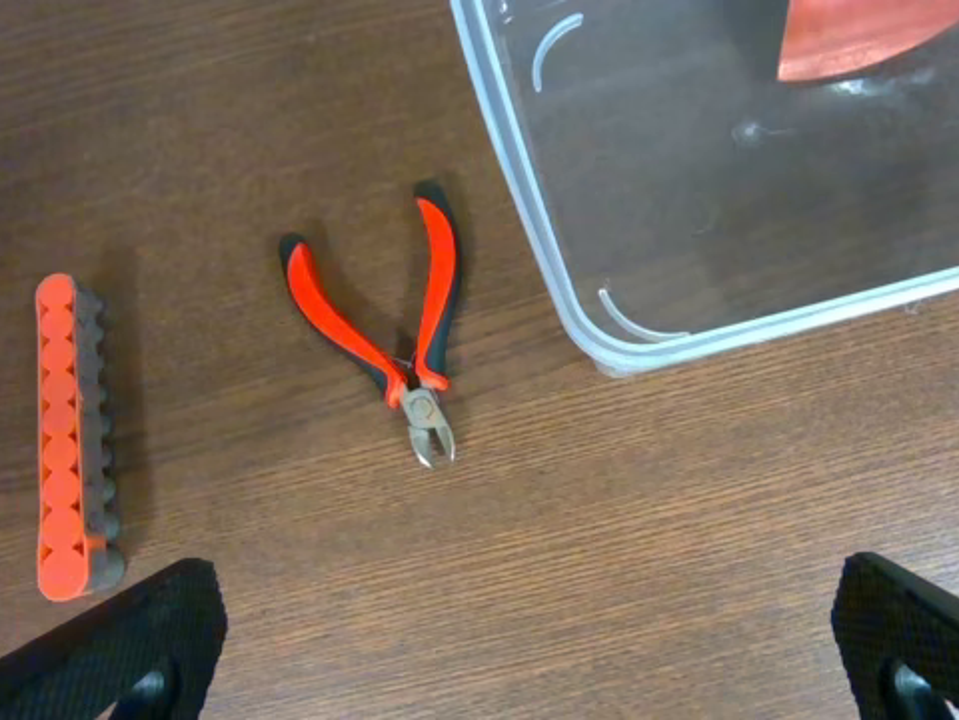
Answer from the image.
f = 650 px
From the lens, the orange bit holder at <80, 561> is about 22.7 centimeters away.
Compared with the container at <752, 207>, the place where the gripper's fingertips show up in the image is lower.
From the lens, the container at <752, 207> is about 25.5 centimeters away.
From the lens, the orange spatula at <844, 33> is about 24.8 centimeters away.
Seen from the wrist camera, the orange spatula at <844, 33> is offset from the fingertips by 12.0 centimeters to the right.
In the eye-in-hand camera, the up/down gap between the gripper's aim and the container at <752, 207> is 1.5 centimeters up.
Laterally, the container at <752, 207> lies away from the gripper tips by 8.6 centimeters to the right.
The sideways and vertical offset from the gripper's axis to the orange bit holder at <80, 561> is 15.9 centimeters to the left and 9.0 centimeters down.
